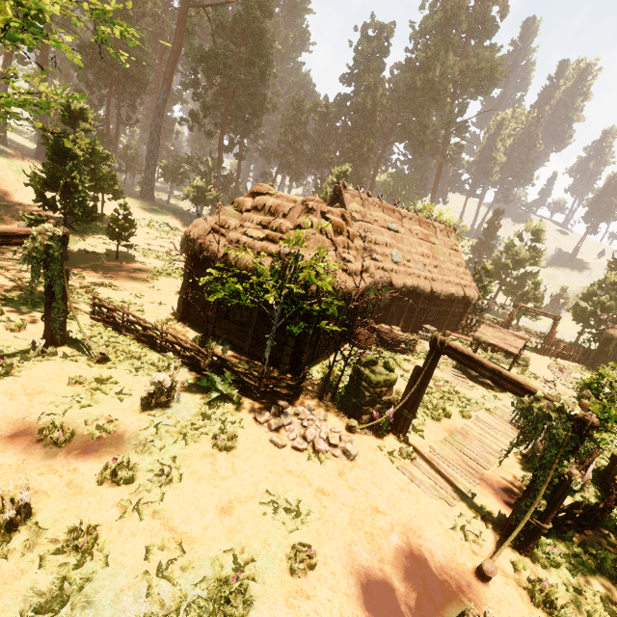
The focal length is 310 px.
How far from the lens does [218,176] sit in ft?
138

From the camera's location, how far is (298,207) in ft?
39.8

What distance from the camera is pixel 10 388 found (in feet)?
24.5

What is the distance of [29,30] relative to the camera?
8.40m

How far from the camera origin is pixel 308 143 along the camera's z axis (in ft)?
180

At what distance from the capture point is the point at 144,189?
131ft

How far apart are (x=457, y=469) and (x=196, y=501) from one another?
741cm

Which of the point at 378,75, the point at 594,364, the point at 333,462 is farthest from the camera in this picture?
the point at 378,75

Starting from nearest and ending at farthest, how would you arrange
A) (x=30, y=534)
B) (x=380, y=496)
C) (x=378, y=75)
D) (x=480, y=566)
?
(x=30, y=534), (x=480, y=566), (x=380, y=496), (x=378, y=75)

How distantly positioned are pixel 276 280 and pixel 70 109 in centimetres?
2203

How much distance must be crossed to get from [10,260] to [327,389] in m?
16.3

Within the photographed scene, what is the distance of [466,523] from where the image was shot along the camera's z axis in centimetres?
736

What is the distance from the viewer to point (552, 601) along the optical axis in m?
6.05

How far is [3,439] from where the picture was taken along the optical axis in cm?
622

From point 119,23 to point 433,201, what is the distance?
61.1 meters

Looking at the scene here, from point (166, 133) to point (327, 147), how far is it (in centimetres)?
3172

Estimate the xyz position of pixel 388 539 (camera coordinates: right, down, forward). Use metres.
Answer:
(1.65, 4.80, 6.42)

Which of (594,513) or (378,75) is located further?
(378,75)

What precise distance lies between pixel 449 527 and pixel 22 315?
1428 cm

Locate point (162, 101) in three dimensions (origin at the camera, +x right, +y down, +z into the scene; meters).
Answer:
(-18.06, -25.58, 38.16)

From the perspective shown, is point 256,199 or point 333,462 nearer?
point 333,462

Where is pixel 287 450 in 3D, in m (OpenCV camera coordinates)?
(-0.53, 3.66, 7.95)

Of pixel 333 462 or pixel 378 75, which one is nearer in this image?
pixel 333 462
